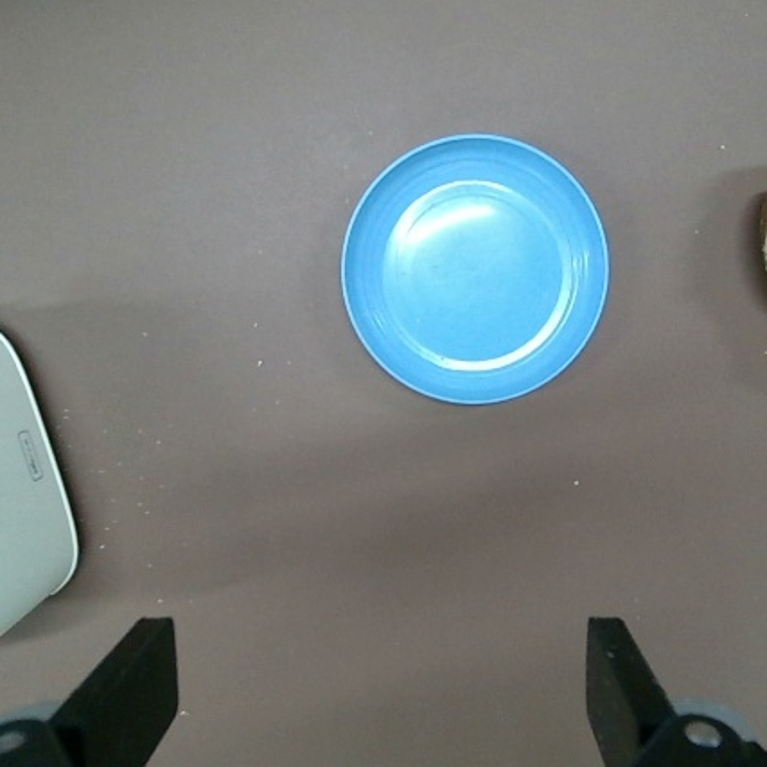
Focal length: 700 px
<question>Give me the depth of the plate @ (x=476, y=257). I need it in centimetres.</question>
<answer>52.8 centimetres, roughly.</answer>
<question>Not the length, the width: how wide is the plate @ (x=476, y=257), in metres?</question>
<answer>The plate @ (x=476, y=257): about 0.198 metres.</answer>
